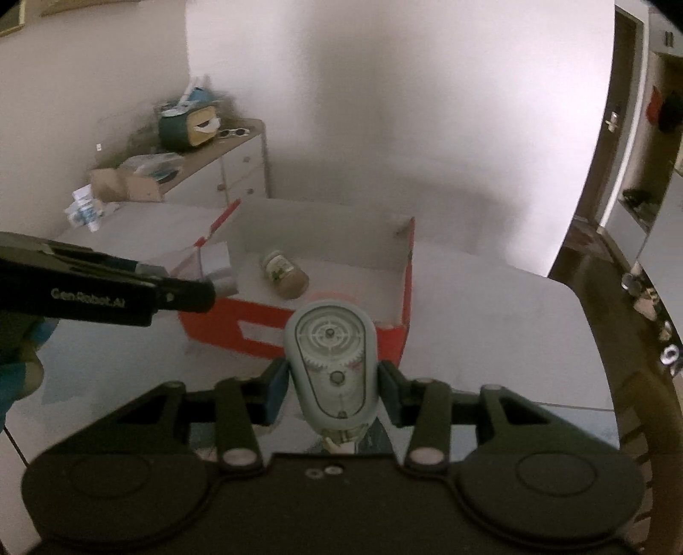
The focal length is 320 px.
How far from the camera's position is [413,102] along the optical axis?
911 millimetres

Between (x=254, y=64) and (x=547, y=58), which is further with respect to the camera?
(x=254, y=64)

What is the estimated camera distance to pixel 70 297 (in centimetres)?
8.5

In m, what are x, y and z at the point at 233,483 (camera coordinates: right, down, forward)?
(-0.020, 0.038, 0.052)

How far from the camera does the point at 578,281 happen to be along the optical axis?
166.9 cm

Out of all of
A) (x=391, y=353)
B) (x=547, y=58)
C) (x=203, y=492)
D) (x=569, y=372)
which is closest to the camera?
(x=203, y=492)

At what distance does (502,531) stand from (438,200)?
120.6 centimetres

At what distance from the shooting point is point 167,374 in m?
0.350

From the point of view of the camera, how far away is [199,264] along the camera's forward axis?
0.184 metres

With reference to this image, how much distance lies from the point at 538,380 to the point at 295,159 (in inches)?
44.61

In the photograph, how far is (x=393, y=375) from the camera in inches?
4.99

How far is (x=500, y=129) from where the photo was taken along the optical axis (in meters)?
0.868

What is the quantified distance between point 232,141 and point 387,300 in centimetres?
88.3

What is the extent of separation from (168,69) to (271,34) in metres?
0.420

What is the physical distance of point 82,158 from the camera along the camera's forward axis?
2.173ft

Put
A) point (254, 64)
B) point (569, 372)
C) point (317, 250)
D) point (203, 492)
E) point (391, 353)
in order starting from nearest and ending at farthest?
point (203, 492) < point (391, 353) < point (569, 372) < point (317, 250) < point (254, 64)

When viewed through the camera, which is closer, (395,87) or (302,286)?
(302,286)

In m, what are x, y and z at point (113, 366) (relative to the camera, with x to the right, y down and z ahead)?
(-0.305, 0.104, 0.351)

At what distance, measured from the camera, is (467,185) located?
1.044 meters

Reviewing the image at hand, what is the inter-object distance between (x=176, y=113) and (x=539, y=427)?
3.694ft

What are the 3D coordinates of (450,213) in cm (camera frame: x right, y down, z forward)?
(44.2, -30.0, 114.2)

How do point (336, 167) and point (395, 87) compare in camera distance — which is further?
point (336, 167)

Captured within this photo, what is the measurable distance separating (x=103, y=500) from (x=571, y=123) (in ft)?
4.137
